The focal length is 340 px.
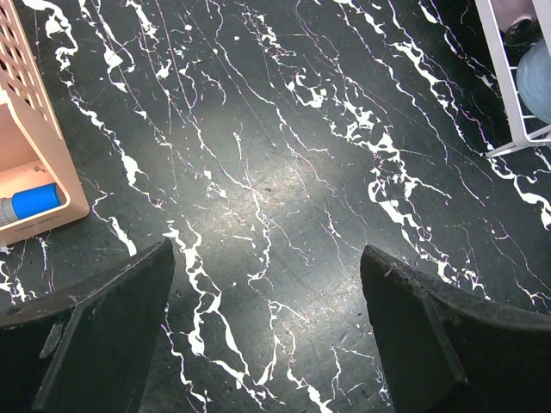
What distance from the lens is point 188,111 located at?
0.319 metres

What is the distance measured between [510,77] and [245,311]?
331 mm

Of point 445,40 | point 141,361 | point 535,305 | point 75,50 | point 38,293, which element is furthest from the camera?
point 445,40

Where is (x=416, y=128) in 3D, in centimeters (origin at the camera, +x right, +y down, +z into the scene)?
(15.5, -8.5, 35.5)

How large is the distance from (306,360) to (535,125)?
1.071ft

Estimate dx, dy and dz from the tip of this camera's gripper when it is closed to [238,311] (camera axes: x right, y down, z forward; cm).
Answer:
(-2.5, 7.0, 14.3)

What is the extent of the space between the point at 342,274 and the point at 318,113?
16.0 centimetres

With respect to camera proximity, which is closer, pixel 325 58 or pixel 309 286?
pixel 309 286

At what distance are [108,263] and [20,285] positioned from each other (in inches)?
2.70

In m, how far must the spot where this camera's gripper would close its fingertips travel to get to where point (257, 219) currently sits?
0.161

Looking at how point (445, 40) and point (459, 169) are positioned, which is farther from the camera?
point (445, 40)

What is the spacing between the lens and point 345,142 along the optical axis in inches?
13.32

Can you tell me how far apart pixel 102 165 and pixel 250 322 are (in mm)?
189

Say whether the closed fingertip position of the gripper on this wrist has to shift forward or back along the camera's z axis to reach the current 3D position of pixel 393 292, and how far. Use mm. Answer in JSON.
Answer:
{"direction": "back", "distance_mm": 42}

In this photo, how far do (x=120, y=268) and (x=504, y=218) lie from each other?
1.254ft

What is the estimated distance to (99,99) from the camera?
307 mm

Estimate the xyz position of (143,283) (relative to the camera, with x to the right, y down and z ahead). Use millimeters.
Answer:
(-43, 26, 115)

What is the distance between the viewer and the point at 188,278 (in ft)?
0.955

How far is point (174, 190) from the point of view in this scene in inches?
11.93

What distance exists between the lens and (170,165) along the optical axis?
30.7cm

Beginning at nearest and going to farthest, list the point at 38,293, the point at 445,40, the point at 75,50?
1. the point at 38,293
2. the point at 75,50
3. the point at 445,40

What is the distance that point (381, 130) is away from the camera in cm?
34.7

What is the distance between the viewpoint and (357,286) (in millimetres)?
313

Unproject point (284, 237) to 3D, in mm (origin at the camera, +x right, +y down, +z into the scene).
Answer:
(14, 27, 311)

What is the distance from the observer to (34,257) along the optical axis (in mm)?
275

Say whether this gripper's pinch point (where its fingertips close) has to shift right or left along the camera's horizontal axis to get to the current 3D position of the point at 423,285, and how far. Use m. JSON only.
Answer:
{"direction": "right", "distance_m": 0.045}

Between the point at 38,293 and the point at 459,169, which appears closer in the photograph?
the point at 38,293
